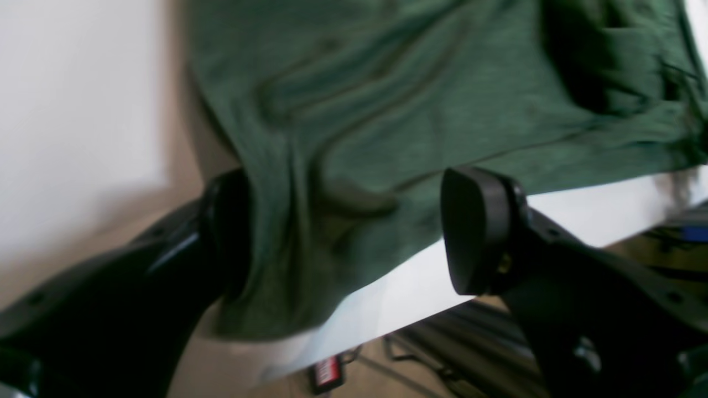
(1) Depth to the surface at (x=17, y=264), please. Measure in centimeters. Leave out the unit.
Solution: 8.1
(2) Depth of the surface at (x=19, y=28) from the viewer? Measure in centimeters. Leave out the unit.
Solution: 7.8
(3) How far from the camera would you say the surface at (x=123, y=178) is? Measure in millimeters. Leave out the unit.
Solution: 90
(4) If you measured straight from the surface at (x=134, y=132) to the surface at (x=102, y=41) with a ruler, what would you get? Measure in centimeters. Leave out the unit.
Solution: 2.7
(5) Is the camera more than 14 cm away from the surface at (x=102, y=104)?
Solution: no
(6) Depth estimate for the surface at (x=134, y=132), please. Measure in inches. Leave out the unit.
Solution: 3.6
